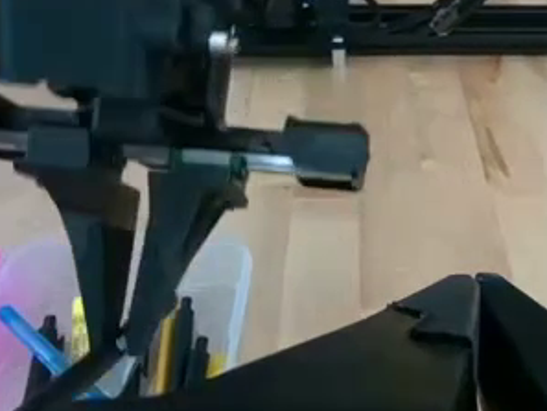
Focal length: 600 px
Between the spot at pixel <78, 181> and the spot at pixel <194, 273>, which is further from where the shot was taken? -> spot at pixel <194, 273>
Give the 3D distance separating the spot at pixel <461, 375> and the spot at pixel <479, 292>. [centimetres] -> 2.9
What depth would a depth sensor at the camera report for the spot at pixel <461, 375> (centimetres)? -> 6.6
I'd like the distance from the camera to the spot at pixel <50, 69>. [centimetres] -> 20.3
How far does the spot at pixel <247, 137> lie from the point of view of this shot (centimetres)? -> 24.4
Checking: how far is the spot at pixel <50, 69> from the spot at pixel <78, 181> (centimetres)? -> 5.2
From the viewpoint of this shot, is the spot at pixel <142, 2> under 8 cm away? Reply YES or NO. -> NO.
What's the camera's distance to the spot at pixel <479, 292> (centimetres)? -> 9.1
